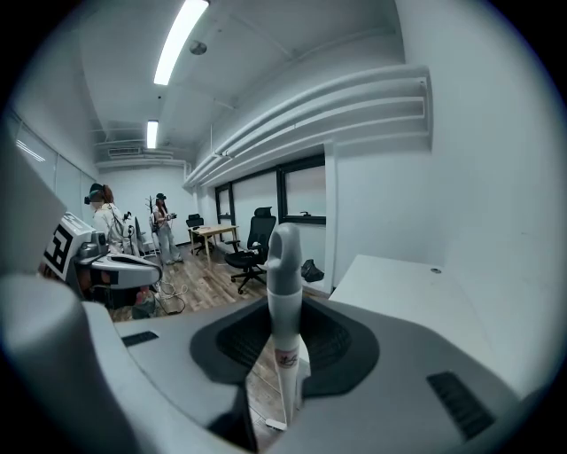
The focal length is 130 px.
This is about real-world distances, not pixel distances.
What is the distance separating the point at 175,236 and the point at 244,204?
9.224ft

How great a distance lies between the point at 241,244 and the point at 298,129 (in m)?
2.794

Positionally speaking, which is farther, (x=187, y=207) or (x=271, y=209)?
(x=187, y=207)

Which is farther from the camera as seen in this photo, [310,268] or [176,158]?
[176,158]

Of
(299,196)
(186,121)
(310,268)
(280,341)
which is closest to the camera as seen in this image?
(280,341)

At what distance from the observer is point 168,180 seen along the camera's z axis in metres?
3.319

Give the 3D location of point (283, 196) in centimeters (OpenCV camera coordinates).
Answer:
(-4.8, -56.4, 217.5)

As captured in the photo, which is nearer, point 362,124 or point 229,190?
point 362,124

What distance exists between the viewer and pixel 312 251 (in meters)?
2.023

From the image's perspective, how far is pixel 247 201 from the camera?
285.6 centimetres

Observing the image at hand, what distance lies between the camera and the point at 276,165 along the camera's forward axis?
2092 millimetres

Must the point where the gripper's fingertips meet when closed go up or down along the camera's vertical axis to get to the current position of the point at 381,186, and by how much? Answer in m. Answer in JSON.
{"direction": "up", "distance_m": 0.467}

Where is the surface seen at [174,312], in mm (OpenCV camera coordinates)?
(-1359, 997, 1193)

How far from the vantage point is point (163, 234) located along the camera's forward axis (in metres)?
2.378

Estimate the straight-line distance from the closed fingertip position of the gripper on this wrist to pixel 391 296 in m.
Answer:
0.587

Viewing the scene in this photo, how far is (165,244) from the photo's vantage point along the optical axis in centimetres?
241.1

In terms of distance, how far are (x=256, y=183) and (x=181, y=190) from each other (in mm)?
3069

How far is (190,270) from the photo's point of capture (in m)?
2.319

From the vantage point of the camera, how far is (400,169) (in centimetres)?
93.4

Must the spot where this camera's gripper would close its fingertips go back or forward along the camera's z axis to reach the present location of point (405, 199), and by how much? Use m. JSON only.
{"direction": "forward", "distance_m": 0.851}

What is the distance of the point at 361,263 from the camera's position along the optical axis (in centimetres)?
74.7

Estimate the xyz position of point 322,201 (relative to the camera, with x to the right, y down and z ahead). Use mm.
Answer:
(509, -397, 1789)

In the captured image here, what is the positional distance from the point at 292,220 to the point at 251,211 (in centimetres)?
112.4

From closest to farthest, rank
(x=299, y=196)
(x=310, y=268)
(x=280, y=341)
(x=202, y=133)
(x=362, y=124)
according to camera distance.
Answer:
(x=280, y=341) → (x=362, y=124) → (x=310, y=268) → (x=299, y=196) → (x=202, y=133)

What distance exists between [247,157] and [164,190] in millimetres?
3328

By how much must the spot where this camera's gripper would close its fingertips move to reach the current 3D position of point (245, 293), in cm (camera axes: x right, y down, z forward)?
(-53.9, 81.0, 158.1)

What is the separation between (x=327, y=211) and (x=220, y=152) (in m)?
1.846
